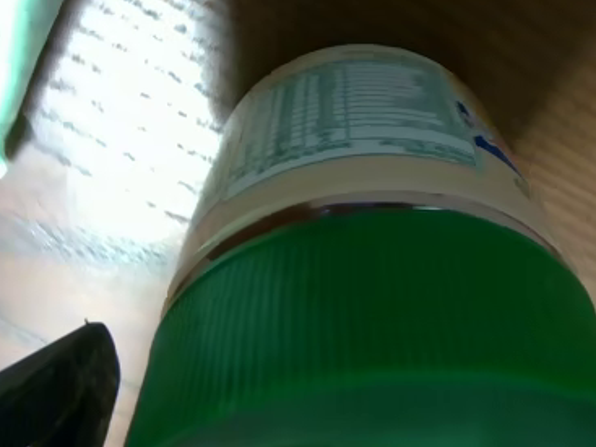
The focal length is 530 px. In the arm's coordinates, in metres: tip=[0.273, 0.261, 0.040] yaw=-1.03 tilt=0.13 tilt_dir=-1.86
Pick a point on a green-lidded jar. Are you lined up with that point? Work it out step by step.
Green-lidded jar: at (380, 337)
Going straight down, the gripper lands at: (353, 204)
Gap right in the image ≈ -0.001 m
Gap up in the image ≈ 0.037 m, after correcting for the viewing angle (in raw pixels, the point is below the landing spot)
Image right, in the arm's axes = (cos(yaw), sin(yaw)) = (cos(-1.03), sin(-1.03)) = (0.515, -0.857)
Image up, in the arm's axes = (-sin(yaw), cos(yaw)) = (0.857, 0.515)
Move = gap right × image right + gap up × image up = -0.001 × (0.515, -0.857) + 0.037 × (0.857, 0.515) = (0.031, 0.020) m
Target = tip + move = (0.273, 0.261) + (0.031, 0.020) = (0.304, 0.281) m
Length of the move = √(0.031² + 0.020²) = 0.037 m
Lined up (within 0.02 m)? 0.037 ≥ 0.02, so no
